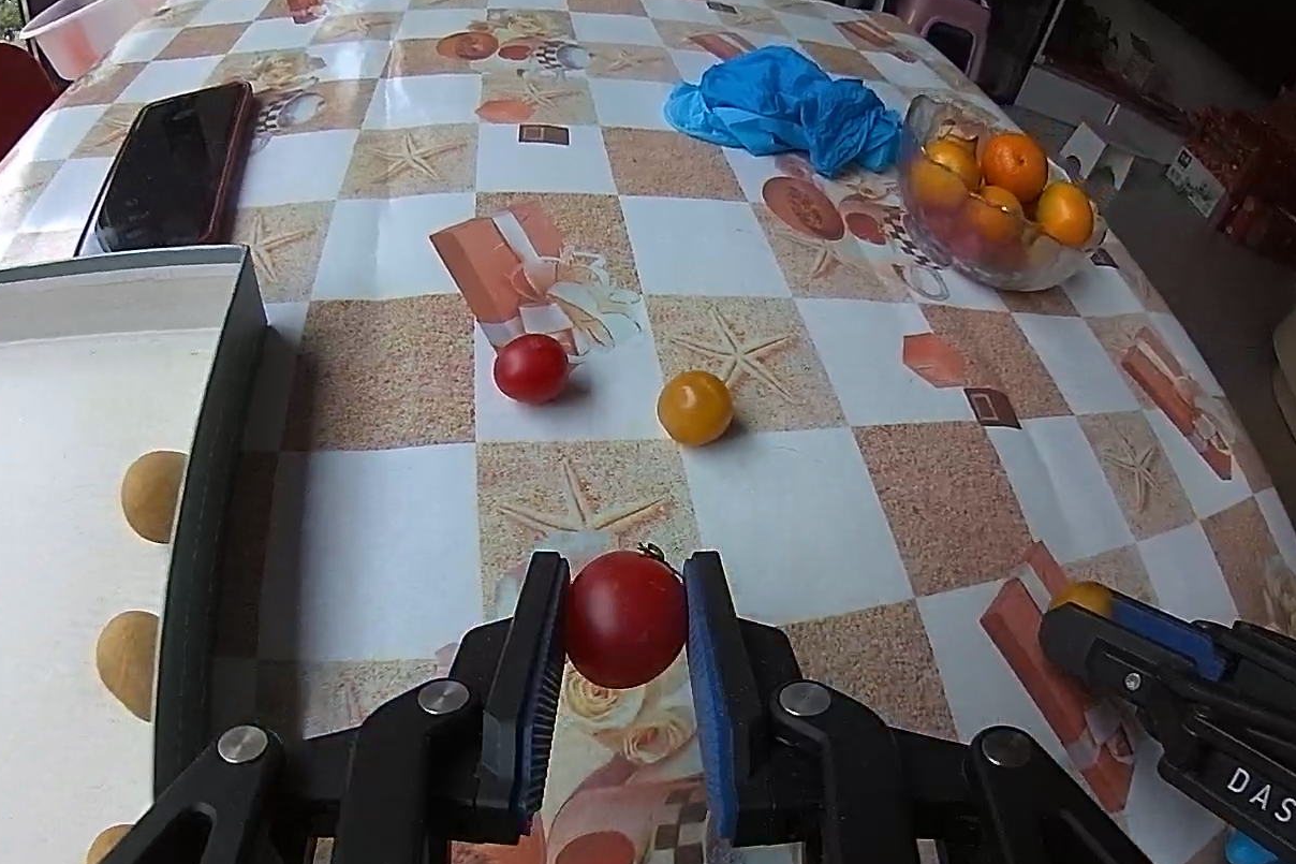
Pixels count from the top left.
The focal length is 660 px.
<question>Cutting away the image from the bottom up, is the small red tomato at (533,368) gone before the orange at (1016,164)?</question>
<answer>yes</answer>
<question>If you packed items into a bag while scanning the picture left to right, would the small red tomato at (533,368) go in after the orange at (1016,164)?</question>
<answer>no</answer>
<question>Which direction, right or left, must x grow across the image so that the small red tomato at (533,368) gets a smaller x than the orange at (1016,164)?</question>
<answer>right</answer>
<question>Turn the image upside down: which of the orange at (1016,164) or the small red tomato at (533,368) would now appear lower?</question>
<answer>the orange</answer>
